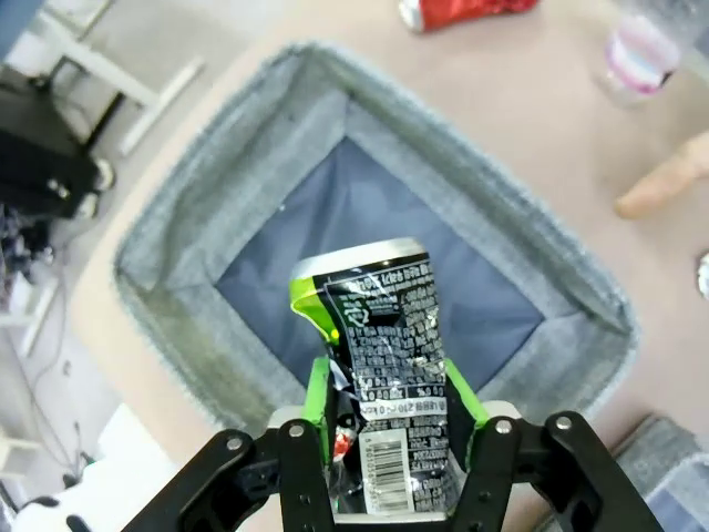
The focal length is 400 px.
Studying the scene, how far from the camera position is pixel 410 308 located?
0.123 meters

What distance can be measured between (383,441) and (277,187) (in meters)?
0.227

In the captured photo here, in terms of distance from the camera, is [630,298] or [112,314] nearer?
[630,298]

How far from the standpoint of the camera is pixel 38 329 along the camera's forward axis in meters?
1.521

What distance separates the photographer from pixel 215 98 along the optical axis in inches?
12.85

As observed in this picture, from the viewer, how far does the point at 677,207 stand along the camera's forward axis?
0.246 metres

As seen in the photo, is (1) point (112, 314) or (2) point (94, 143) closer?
(1) point (112, 314)

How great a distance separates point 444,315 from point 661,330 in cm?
17.4

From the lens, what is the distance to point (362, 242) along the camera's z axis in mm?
297

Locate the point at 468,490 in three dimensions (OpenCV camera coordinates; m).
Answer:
(0.024, 0.046, 0.075)

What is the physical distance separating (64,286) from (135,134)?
757mm

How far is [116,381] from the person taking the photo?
33.2cm

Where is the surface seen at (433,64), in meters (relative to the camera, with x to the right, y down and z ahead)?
(0.062, -0.168, 0.293)

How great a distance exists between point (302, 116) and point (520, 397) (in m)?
0.246

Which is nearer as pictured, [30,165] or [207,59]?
[30,165]

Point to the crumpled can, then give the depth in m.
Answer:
[382,321], 0.123 m

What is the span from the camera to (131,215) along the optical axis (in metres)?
0.337

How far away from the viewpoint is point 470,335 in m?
0.263

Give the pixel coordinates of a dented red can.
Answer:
(465, 12)
